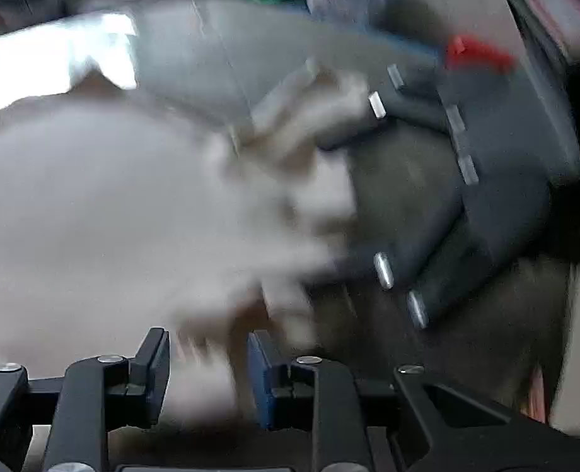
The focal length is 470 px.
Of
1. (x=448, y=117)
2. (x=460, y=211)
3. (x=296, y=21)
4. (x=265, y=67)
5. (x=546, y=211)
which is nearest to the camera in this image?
(x=546, y=211)

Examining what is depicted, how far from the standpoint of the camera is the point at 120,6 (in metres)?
1.728

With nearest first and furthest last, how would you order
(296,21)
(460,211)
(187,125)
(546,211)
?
(546,211), (460,211), (187,125), (296,21)

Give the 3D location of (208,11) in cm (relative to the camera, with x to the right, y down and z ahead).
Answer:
(-13.1, -39.2, 74.6)

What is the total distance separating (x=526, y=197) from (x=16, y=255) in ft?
0.872

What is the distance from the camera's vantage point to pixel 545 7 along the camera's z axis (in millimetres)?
150

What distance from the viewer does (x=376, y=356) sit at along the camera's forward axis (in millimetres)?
240

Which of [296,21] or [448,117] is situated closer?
[448,117]

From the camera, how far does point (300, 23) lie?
76.5cm

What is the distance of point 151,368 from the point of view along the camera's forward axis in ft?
0.343

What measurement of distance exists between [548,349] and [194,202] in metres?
0.257

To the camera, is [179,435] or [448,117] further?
[448,117]

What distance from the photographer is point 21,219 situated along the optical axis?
0.268 metres

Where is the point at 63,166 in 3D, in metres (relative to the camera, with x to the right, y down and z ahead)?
(-0.168, -0.053, 0.321)

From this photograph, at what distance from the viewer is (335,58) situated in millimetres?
630

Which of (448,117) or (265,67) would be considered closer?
(448,117)

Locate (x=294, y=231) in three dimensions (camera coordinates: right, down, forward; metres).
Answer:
(0.003, -0.003, 0.297)

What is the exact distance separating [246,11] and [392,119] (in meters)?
0.624

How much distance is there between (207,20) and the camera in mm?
692

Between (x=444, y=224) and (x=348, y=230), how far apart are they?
110 mm

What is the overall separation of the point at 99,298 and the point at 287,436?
11.9 centimetres

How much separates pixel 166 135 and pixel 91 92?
0.104 metres

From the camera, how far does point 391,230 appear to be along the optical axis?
1.085ft
